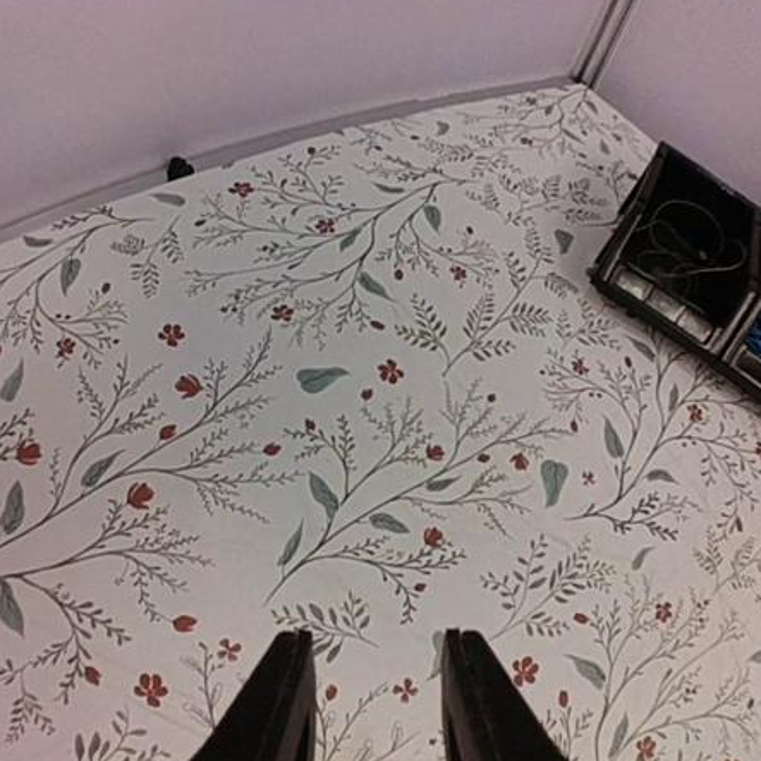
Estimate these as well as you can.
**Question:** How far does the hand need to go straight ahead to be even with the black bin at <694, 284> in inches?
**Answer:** Only counting the approach direction, the black bin at <694, 284> is forward of the fingertip plane by 14.0 inches.

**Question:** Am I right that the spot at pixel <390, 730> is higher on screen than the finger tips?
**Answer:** No.

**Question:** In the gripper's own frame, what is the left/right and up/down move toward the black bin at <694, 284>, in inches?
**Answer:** To center the black bin at <694, 284> on the tool axis, the gripper moves 10.2 inches to the right and 1.7 inches down.

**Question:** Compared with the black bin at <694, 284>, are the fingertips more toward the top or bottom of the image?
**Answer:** The fingertips are nearer the bottom of the image than the black bin at <694, 284>.

